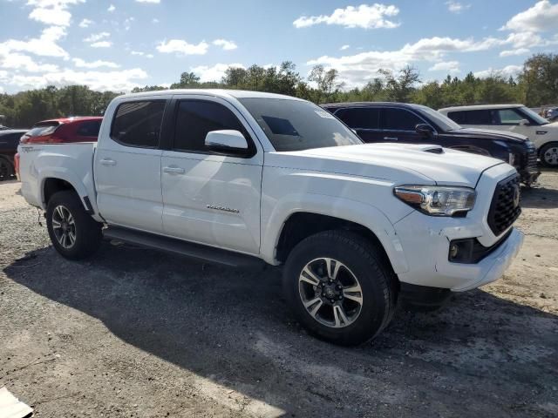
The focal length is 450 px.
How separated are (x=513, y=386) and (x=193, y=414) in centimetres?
202

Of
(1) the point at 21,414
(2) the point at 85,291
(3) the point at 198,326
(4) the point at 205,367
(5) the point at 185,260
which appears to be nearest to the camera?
(1) the point at 21,414

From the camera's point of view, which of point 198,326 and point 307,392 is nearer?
point 307,392

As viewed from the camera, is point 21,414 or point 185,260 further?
point 185,260

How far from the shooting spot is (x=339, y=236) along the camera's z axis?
3273mm

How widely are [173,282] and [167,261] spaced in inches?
26.7

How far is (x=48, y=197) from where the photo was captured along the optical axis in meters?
5.60

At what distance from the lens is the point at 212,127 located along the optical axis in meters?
4.04

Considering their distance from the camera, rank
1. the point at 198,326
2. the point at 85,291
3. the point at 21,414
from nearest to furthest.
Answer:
the point at 21,414, the point at 198,326, the point at 85,291

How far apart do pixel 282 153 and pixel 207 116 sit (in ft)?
3.14

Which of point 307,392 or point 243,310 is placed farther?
point 243,310

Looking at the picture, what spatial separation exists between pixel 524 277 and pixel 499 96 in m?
64.0

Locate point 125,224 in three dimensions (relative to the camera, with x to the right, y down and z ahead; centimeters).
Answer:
(-161, 16, 475)

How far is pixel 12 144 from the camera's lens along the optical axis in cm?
1321

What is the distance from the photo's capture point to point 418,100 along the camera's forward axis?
64.0 m

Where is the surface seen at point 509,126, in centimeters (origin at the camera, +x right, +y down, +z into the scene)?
(618, -221, 1212)

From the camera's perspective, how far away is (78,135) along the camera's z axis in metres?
8.55

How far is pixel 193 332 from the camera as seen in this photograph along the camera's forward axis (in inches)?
145

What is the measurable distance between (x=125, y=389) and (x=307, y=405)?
117cm

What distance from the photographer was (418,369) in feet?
10.2

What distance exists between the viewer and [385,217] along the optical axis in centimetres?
298

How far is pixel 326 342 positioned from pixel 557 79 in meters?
69.1

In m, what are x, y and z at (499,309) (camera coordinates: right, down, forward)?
(1.97, 0.90, 4.04)
